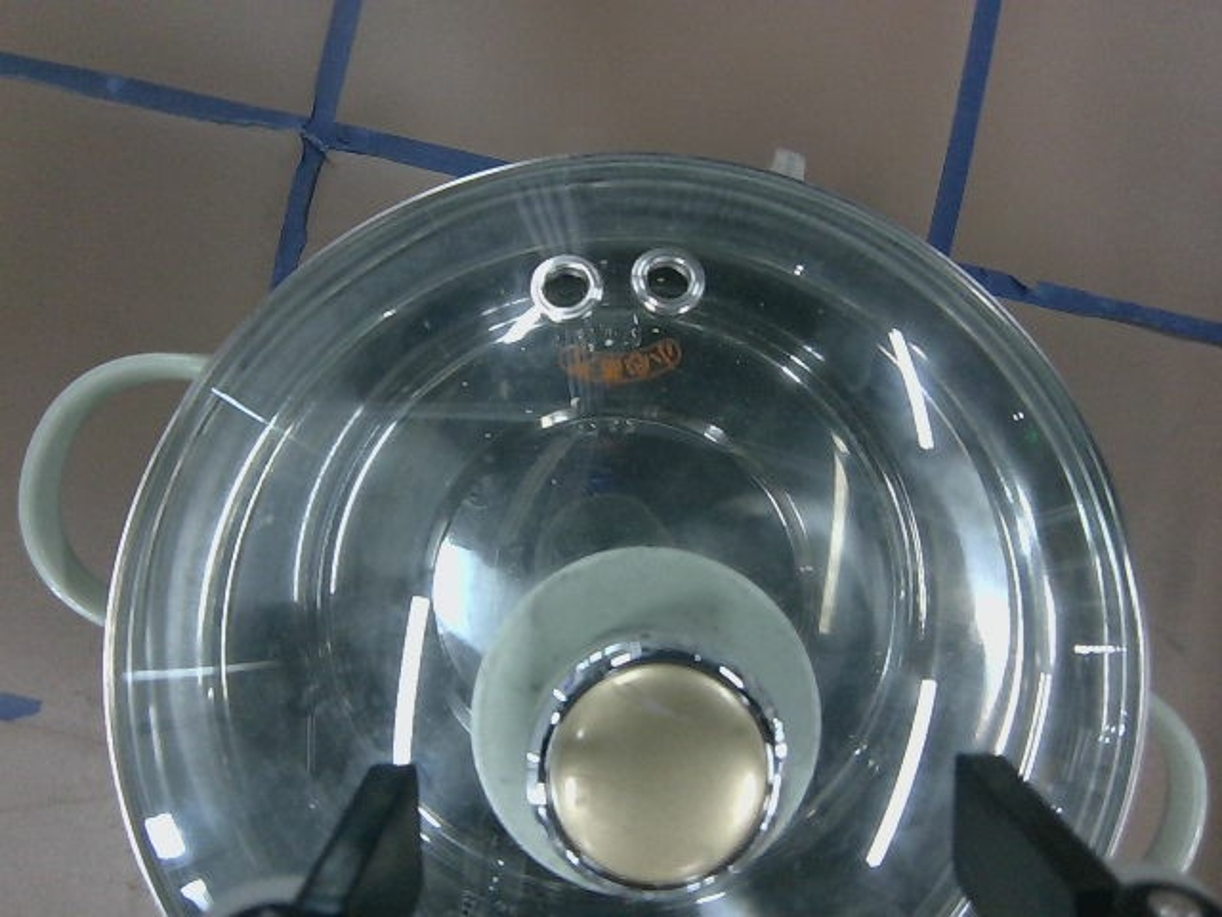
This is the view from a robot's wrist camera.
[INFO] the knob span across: 0.037 metres
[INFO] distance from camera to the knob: 0.144 metres
